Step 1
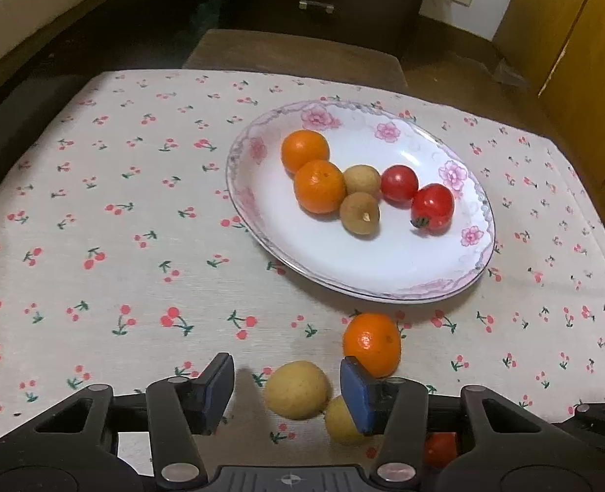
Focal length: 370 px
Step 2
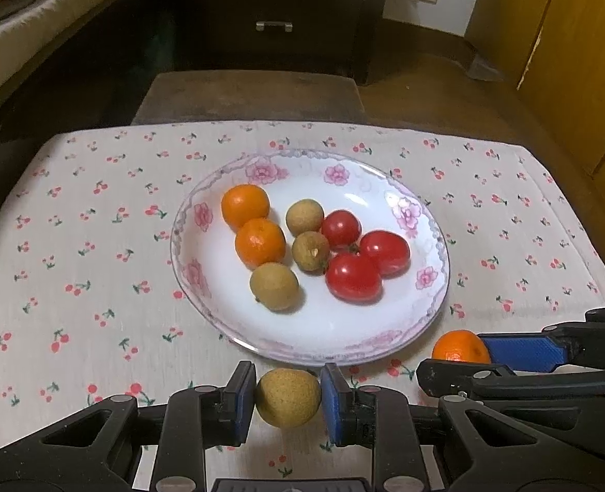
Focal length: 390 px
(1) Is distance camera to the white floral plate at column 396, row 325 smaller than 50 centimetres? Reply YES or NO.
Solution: YES.
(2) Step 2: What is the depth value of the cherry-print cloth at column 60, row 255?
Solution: About 25.5 centimetres.
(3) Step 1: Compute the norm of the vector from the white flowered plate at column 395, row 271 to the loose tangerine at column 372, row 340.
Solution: About 6.3 centimetres.
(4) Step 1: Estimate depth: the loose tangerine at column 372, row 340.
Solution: About 17.8 centimetres.
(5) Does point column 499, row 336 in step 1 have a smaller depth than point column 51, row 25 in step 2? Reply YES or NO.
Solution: YES.
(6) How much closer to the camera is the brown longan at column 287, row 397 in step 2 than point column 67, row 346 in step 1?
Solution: 2.8 centimetres.
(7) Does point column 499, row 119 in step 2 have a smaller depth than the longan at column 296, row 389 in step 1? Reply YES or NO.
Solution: NO.
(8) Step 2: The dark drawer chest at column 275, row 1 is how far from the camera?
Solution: About 84.1 centimetres.
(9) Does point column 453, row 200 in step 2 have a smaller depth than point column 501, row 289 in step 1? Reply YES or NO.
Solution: NO.
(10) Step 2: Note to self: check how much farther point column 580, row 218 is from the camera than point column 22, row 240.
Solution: About 49.9 centimetres.
